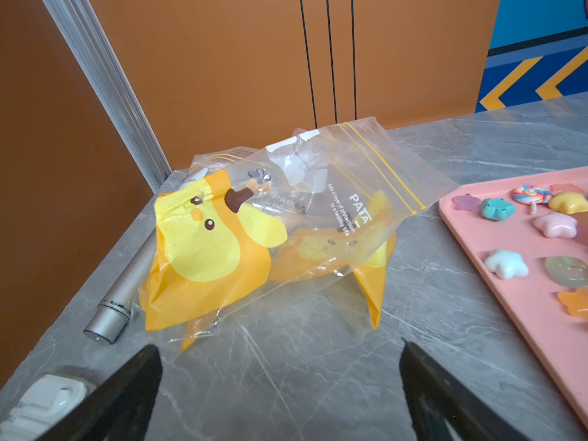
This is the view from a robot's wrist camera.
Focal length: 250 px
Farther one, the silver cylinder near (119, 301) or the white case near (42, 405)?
silver cylinder
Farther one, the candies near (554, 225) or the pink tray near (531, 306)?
candies
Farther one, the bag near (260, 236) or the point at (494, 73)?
point at (494, 73)
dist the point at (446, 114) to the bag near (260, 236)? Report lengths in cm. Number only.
44.3
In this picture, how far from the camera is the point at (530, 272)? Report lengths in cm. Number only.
19.2
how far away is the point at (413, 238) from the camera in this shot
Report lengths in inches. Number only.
9.5
